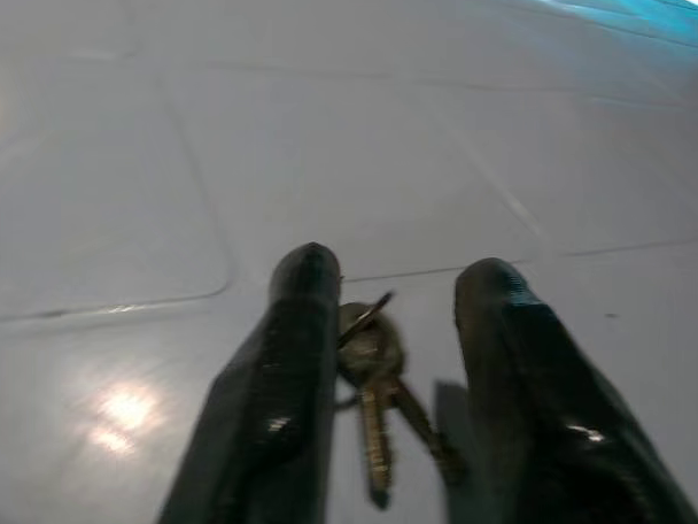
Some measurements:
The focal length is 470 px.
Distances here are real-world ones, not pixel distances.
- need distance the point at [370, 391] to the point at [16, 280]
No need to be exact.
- 3 inches
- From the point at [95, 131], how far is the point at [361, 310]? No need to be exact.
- 4 inches
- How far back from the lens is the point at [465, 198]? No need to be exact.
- 7 inches
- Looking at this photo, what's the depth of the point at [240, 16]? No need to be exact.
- 8 inches
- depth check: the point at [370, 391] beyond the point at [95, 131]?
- Nope
